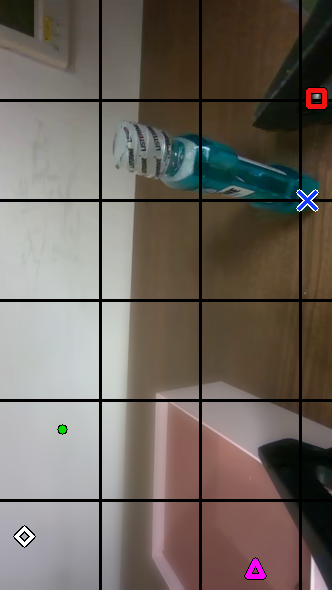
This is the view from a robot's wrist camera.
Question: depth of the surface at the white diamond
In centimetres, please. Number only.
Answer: 57.1

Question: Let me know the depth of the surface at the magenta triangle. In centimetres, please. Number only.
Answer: 32.6

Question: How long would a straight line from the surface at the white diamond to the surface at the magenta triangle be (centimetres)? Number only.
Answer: 47.3

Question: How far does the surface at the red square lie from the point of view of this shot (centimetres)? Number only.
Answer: 7.5

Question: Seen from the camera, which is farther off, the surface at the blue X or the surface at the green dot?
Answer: surface at the green dot

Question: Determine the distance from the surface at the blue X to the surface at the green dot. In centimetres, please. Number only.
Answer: 57.7

